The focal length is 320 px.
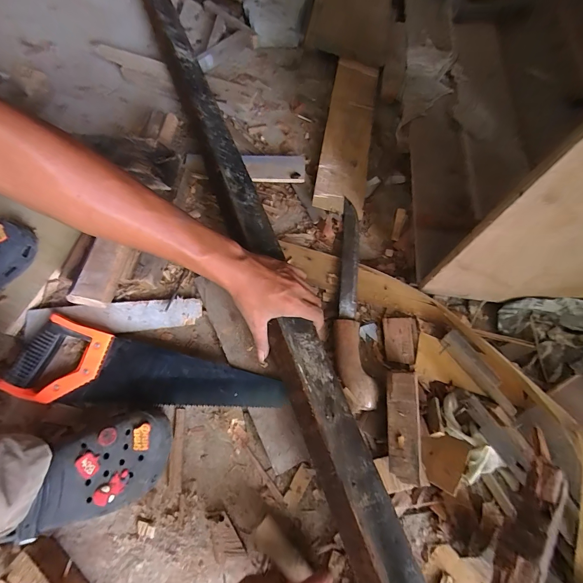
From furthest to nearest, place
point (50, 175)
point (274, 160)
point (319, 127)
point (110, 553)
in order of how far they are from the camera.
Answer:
1. point (319, 127)
2. point (274, 160)
3. point (110, 553)
4. point (50, 175)

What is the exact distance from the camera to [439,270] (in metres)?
0.454

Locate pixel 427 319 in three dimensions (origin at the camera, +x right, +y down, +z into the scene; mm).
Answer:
(227, 45, 531)

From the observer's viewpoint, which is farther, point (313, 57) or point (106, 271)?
point (313, 57)

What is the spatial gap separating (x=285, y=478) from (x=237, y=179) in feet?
1.475

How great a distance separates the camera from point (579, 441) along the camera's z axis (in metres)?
0.397

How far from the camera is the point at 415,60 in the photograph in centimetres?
68.7

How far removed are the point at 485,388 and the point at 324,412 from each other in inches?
10.14

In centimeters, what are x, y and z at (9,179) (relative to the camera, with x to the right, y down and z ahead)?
(-22.5, -9.0, 25.3)

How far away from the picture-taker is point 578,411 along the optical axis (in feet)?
1.437

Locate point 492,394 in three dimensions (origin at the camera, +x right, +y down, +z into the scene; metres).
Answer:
(0.286, 0.145, 0.459)

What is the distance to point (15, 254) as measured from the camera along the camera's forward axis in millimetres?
496

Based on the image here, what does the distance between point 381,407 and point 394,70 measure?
0.717m

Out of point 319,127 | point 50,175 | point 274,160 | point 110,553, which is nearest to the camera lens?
point 50,175

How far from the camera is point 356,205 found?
0.604 m

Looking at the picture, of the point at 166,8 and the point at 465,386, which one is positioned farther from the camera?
the point at 166,8

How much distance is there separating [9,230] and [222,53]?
1.911ft

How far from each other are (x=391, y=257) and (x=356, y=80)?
43.9cm

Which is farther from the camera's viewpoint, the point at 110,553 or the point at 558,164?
the point at 110,553

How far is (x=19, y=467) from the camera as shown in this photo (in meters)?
0.279

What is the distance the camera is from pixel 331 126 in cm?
64.5

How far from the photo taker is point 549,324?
515mm

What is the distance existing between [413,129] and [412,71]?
160 millimetres
